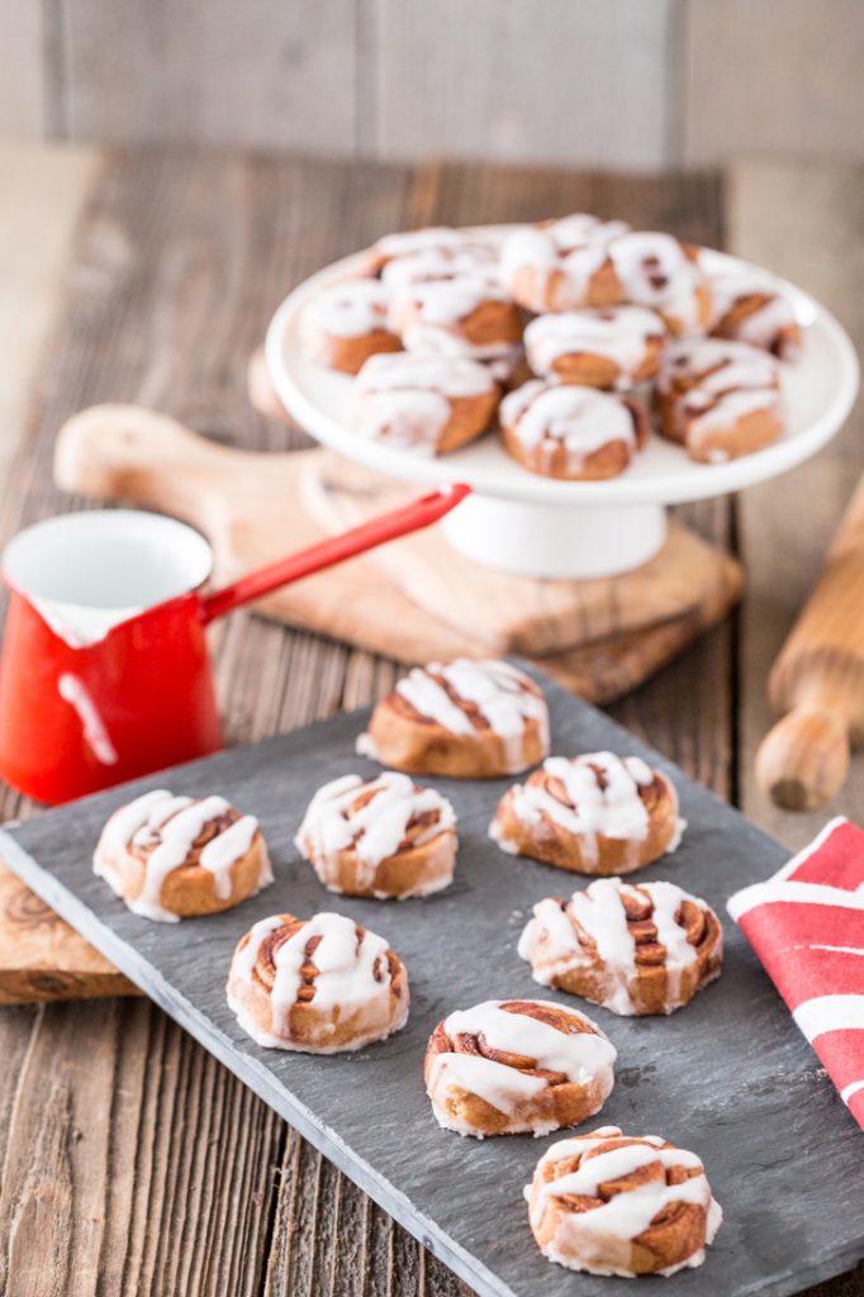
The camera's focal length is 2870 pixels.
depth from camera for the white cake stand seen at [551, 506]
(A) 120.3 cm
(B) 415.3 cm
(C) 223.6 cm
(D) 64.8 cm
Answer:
A
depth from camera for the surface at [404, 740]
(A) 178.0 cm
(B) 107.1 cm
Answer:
B
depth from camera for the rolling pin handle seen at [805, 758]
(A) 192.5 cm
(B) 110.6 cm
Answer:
B
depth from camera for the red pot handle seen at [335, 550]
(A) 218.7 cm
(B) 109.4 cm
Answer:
B
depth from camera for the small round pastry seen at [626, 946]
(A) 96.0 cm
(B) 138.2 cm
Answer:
A
